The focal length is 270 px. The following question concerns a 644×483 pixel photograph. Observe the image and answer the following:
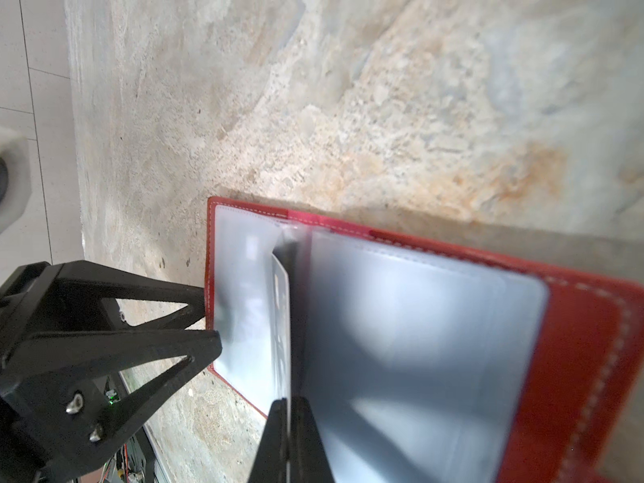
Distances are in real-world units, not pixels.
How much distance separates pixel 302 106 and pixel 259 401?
0.455 feet

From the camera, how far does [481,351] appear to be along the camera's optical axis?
0.251ft

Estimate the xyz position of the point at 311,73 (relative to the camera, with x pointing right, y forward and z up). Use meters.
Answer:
(-0.005, 0.107, 0.059)

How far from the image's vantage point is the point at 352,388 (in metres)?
0.101

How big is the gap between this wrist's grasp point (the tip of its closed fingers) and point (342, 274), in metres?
0.050

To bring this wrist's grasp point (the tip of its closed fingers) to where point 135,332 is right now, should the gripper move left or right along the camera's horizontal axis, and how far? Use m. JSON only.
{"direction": "left", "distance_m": 0.072}

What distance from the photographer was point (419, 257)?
85 mm

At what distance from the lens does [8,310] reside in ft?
0.355

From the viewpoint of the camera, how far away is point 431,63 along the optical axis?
0.082 m

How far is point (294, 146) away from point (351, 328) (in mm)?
72

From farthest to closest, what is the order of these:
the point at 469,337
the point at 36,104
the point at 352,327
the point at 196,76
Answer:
the point at 36,104
the point at 196,76
the point at 352,327
the point at 469,337

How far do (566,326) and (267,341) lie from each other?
111 millimetres

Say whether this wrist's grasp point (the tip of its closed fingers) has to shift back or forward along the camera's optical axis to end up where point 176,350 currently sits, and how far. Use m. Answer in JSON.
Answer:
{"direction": "forward", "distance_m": 0.028}

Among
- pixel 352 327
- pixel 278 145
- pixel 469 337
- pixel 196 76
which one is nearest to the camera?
pixel 469 337

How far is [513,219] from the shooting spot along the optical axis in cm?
7.3

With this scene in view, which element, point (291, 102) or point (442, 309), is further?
point (291, 102)

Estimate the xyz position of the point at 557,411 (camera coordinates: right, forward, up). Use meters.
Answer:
(0.056, 0.069, -0.038)

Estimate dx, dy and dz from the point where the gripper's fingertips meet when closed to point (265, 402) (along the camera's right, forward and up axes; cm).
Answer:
(-1.8, 4.9, -2.4)

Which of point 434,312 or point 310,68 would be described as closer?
point 434,312

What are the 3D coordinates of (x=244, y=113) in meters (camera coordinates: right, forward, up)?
(-0.039, 0.134, 0.059)

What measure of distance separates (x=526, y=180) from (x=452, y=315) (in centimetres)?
3.6

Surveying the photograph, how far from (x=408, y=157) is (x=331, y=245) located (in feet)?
0.124

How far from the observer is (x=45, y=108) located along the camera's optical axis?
1.332ft

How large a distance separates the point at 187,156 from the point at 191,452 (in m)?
0.230

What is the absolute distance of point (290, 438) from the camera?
7.5 centimetres

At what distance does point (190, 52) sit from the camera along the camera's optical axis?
16.1 centimetres

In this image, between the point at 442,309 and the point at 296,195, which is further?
the point at 296,195
